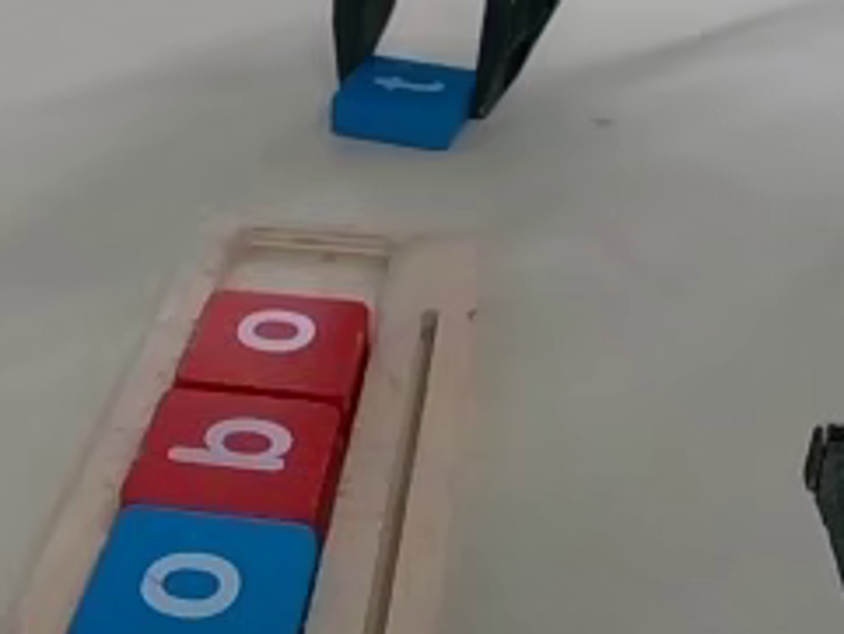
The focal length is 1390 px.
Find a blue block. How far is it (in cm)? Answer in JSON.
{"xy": [194, 590], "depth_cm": 19.0}
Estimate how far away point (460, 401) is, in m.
0.236
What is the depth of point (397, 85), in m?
0.336
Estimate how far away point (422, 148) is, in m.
0.330
